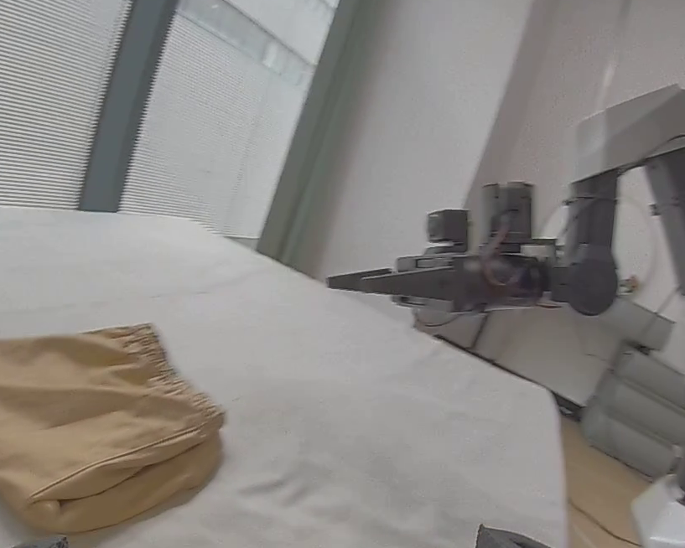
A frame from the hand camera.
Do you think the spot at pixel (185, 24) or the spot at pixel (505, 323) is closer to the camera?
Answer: spot at pixel (185, 24)
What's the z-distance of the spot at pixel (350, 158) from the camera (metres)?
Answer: 2.19
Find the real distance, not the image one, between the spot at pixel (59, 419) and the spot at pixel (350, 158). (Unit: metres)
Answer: 2.04
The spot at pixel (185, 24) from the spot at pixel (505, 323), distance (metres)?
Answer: 2.30
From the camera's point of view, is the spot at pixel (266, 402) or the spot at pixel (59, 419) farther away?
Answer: spot at pixel (266, 402)
